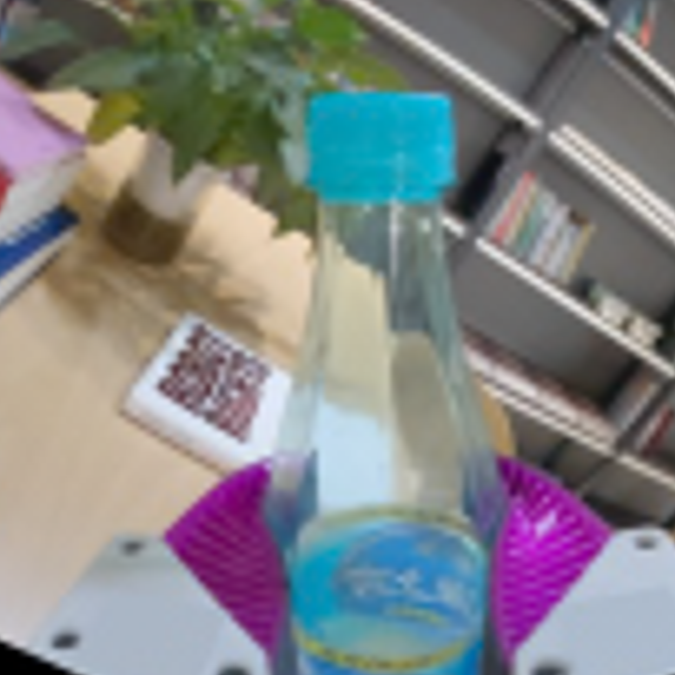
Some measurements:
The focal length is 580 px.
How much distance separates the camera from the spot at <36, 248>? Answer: About 420 millimetres
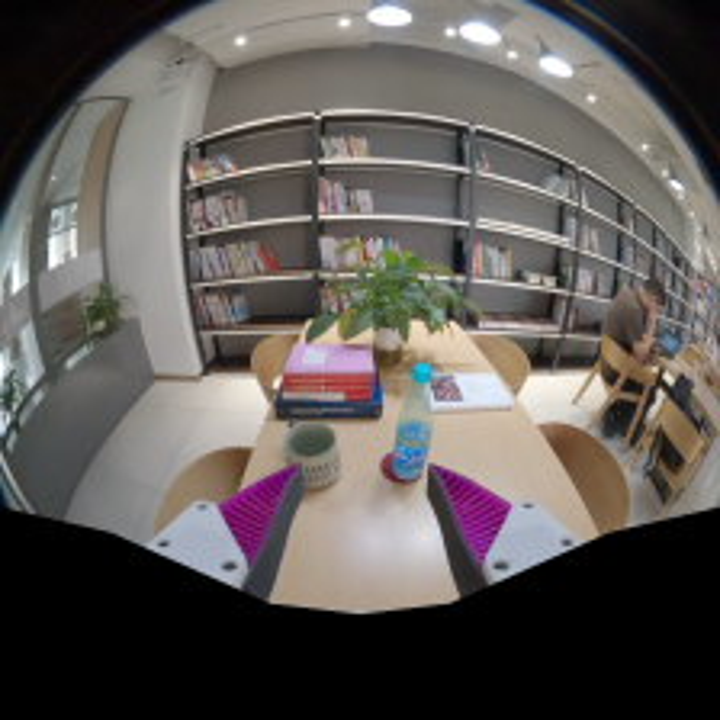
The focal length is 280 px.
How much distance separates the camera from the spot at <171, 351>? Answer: About 2048 millimetres
